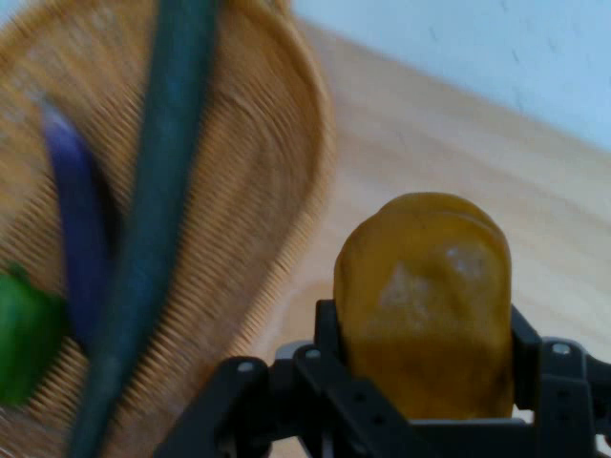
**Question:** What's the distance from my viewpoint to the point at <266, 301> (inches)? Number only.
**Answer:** 12.3

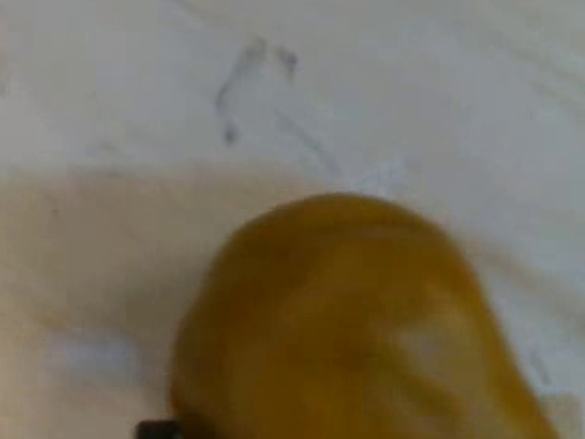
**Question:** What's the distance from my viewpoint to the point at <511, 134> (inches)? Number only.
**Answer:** 9.0

